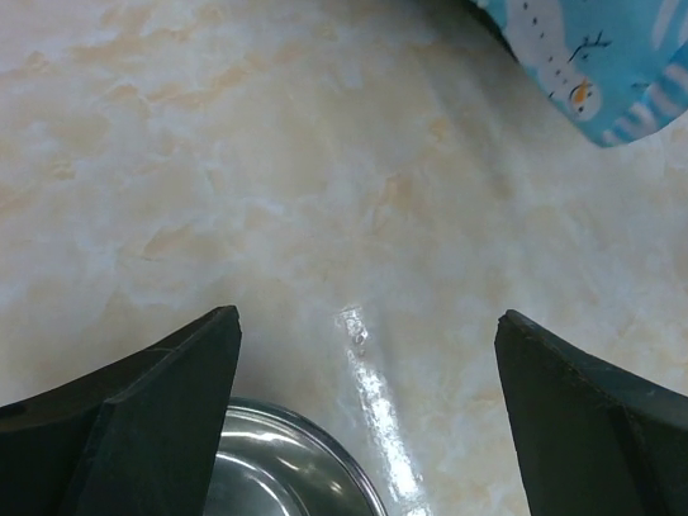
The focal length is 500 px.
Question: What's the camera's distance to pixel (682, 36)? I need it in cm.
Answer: Around 16.5 cm.

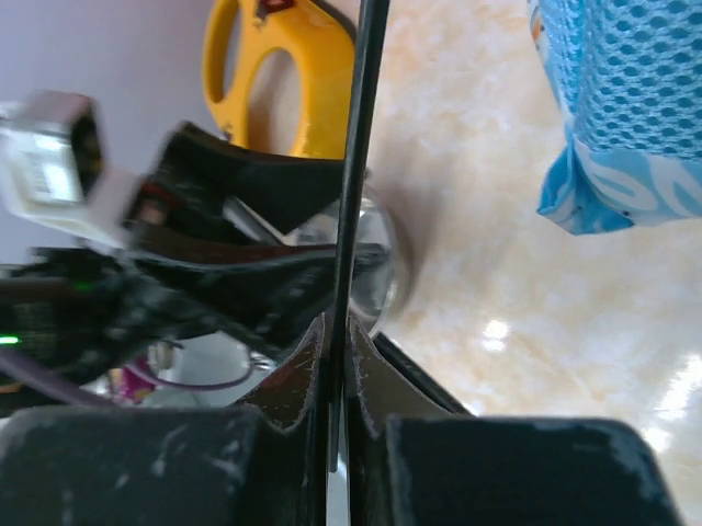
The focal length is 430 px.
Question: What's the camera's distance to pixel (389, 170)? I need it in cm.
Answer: Around 35.7 cm.

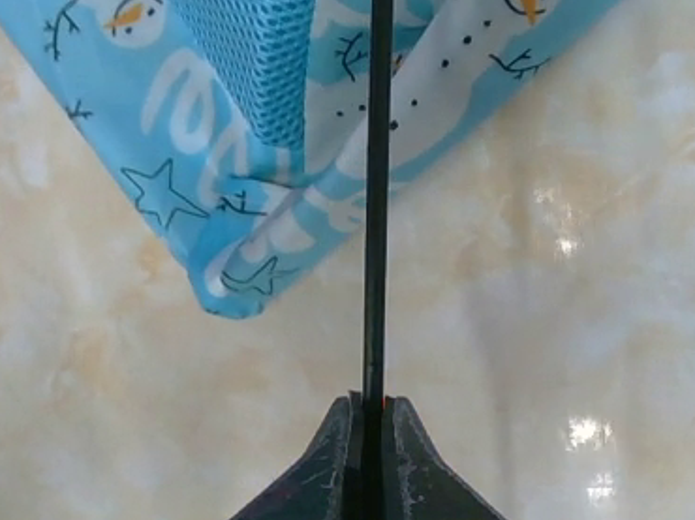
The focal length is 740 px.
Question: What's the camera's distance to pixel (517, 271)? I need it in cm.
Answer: Around 19.3 cm.

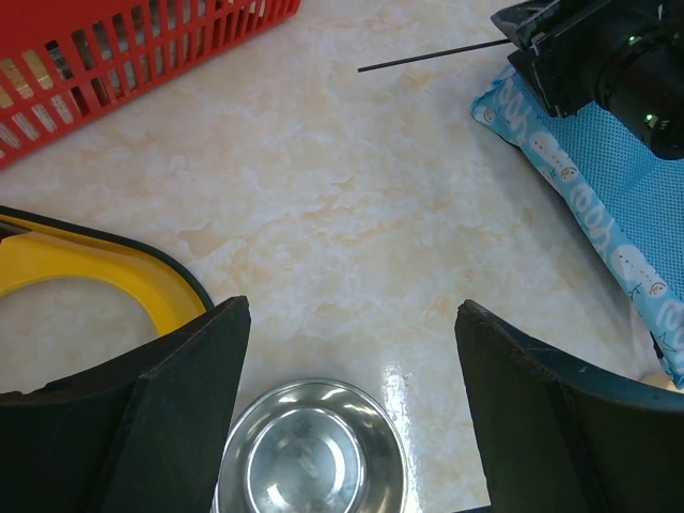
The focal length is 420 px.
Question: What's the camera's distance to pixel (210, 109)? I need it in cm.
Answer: Around 40.8 cm.

